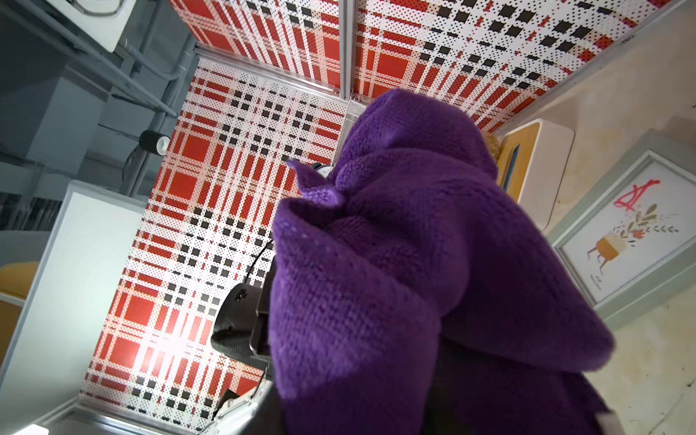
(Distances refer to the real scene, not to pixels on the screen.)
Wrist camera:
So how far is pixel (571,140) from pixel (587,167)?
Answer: 0.071m.
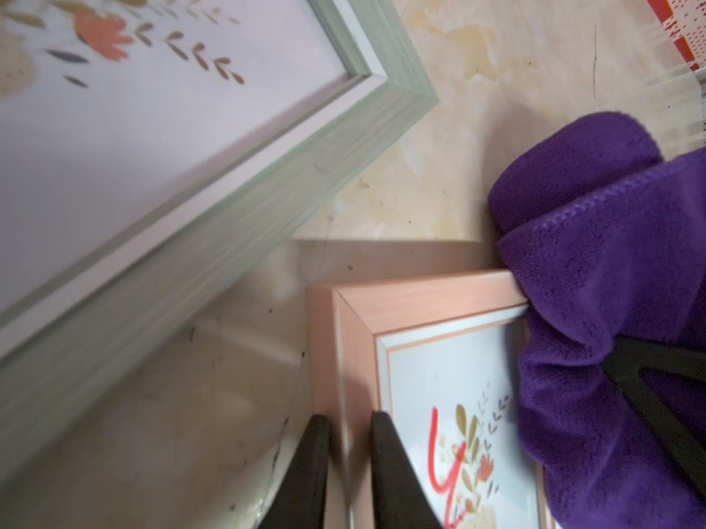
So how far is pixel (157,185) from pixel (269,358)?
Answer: 0.057m.
